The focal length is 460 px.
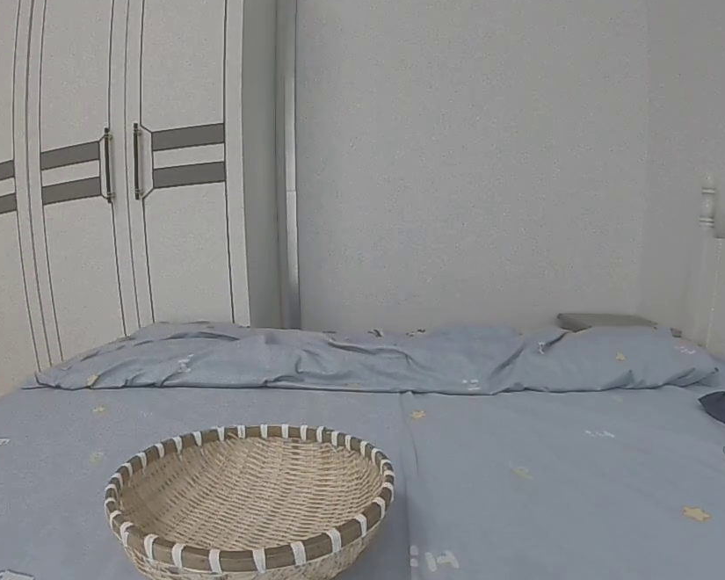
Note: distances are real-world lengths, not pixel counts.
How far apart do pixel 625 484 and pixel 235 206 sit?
4.191ft

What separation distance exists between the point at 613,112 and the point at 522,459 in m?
1.857

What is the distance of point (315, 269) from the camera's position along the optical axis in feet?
6.380

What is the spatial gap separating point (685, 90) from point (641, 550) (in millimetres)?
1837

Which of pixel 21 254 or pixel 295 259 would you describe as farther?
pixel 295 259

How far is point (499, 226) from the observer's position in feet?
6.261

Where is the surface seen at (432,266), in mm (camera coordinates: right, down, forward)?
(293, -103, 1929)

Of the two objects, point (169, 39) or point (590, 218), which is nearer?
point (169, 39)

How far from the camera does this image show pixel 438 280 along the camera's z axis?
193.3 centimetres

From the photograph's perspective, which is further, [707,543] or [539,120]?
[539,120]

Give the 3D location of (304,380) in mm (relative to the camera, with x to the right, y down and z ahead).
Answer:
(-118, 180, 908)

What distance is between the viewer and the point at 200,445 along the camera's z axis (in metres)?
0.500

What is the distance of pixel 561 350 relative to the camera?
972 millimetres

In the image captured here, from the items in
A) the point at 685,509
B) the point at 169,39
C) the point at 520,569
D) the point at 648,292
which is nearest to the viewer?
the point at 520,569

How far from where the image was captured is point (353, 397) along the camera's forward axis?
2.745 ft

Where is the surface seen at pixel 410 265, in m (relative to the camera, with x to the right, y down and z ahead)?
(0.201, -0.105, 1.932)

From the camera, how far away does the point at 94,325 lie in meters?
1.458

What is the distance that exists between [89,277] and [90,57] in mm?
737

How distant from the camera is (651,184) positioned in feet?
5.915

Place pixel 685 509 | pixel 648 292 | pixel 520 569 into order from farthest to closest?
pixel 648 292 → pixel 685 509 → pixel 520 569

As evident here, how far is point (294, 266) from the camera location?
1.925 meters

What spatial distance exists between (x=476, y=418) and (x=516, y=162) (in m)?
1.457

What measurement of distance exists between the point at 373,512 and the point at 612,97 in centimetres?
212.5
